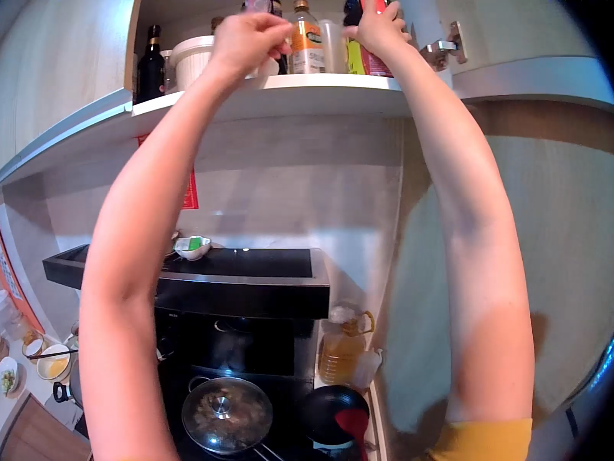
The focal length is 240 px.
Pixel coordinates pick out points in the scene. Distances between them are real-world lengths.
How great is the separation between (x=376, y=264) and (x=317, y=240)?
0.189 metres

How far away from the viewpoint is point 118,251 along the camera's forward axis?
123 mm

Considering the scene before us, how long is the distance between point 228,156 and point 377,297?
58.7 cm

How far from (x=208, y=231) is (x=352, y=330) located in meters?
0.482

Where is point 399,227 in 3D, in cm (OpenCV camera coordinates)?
(24.4, -0.9, 58.4)

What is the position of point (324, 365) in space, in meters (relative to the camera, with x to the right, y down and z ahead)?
(0.068, 0.443, 0.684)

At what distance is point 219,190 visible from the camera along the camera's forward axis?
57.0 centimetres

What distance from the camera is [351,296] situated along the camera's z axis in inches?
26.68

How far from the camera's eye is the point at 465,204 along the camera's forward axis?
15.1cm

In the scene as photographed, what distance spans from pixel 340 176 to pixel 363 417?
68.2 centimetres

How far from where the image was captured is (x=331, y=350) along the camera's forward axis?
657 millimetres

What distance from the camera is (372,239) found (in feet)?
2.045

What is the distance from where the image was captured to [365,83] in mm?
226

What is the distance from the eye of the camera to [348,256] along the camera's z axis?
0.640 metres

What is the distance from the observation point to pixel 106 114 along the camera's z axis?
0.195 metres

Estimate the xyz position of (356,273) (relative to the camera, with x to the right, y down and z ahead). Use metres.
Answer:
(0.143, 0.123, 0.657)

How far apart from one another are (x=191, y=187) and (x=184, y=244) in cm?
15.0
